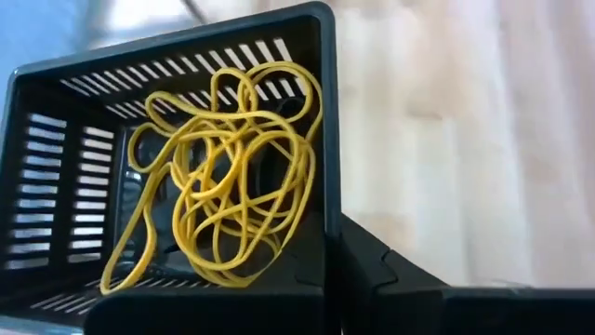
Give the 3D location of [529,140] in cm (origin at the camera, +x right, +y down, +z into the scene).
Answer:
(19.2, -2.5, 25.0)

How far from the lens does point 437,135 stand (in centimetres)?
26.7

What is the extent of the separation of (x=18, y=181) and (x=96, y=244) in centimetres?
5.5

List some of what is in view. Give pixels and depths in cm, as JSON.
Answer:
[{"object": "basket", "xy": [56, 186], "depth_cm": 17.2}]

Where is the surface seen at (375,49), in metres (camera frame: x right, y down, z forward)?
(0.077, -0.122, 0.306)

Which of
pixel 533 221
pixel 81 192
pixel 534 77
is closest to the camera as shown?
pixel 81 192

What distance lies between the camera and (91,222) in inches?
7.38

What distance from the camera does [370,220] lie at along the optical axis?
259 mm

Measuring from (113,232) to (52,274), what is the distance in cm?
3.7

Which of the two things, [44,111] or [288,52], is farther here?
[44,111]

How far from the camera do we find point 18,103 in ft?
0.517

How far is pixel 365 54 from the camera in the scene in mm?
306

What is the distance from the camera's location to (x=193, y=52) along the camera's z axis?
13.8 cm

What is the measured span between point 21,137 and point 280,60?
14.4cm

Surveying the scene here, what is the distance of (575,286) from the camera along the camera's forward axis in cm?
21.5

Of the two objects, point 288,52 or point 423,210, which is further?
point 423,210

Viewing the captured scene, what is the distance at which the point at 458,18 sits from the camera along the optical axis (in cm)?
29.6

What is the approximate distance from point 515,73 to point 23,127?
14.34 inches
